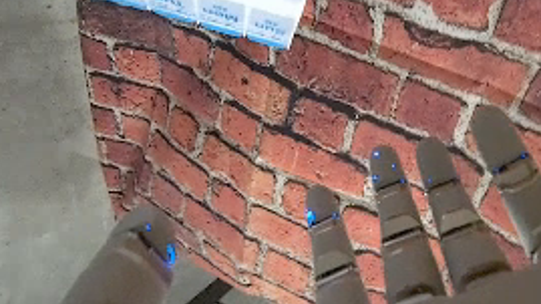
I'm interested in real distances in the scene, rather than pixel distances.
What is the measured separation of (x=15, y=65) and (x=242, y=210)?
0.524 metres

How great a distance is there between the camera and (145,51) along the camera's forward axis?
2.972ft

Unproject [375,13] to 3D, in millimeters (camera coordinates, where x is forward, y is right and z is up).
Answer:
(575, 137, 163)

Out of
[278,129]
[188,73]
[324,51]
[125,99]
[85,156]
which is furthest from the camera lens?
[85,156]

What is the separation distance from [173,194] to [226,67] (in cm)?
28.3

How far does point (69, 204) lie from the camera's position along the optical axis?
1.194 meters

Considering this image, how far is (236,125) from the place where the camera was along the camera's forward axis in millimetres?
767

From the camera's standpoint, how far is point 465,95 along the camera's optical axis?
0.542 metres

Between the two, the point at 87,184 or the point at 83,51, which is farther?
the point at 87,184

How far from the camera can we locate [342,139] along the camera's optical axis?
65.1 centimetres

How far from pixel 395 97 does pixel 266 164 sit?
24.0cm

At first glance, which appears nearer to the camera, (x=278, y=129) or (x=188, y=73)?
(x=278, y=129)

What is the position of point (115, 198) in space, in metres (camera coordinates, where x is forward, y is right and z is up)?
(1.119, -0.345, -0.104)

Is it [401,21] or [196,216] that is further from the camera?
[196,216]

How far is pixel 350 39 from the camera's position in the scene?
0.604m

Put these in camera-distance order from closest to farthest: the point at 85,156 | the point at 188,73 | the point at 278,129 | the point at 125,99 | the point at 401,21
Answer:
the point at 401,21 < the point at 278,129 < the point at 188,73 < the point at 125,99 < the point at 85,156

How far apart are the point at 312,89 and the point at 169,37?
322 millimetres

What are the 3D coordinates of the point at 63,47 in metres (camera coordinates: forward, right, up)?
(1.044, -0.411, 0.192)

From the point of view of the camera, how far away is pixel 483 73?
52.1cm

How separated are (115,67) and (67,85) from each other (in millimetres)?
176

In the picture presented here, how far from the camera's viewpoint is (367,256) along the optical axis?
69.8 centimetres

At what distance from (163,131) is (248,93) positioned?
0.854 feet

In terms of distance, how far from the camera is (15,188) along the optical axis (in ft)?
3.506
